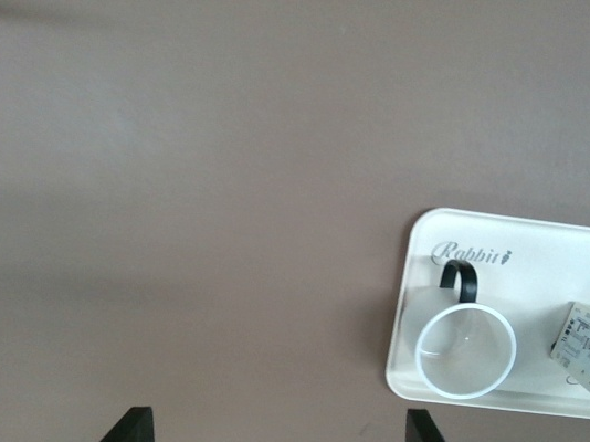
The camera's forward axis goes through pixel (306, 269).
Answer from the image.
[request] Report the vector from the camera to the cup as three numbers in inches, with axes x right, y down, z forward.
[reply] [7.1, 3.4, 19.1]
